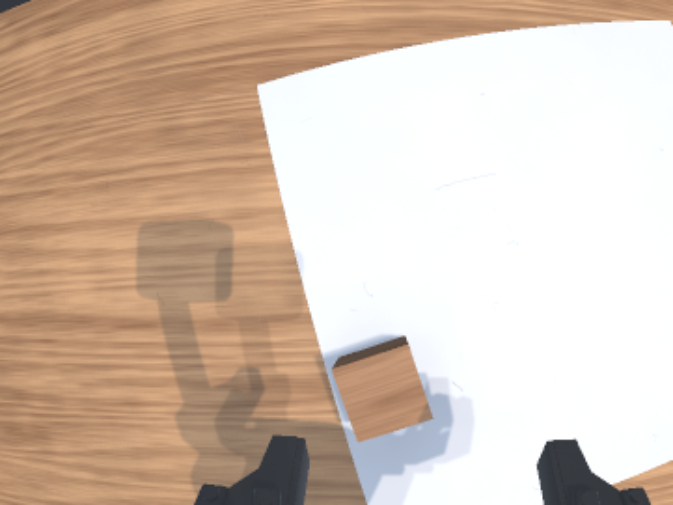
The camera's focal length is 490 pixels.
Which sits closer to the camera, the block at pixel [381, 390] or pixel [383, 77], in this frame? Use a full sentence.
Comparing how far the block at pixel [381, 390] and pixel [383, 77] are from the camera, the nearer is the block at pixel [381, 390].
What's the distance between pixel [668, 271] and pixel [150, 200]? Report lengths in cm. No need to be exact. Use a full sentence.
The direct distance between pixel [668, 271] and pixel [150, 200] works out to 29 centimetres.
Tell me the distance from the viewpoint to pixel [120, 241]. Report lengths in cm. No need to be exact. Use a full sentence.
Looking through the camera, pixel [120, 241] is about 26 centimetres away.
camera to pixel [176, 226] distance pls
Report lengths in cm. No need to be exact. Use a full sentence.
Pixel [176, 226] lies at roughly 25 centimetres from the camera.
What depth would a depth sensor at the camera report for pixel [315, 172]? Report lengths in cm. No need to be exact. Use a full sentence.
Judging by eye, pixel [315, 172] is 25 centimetres from the camera.
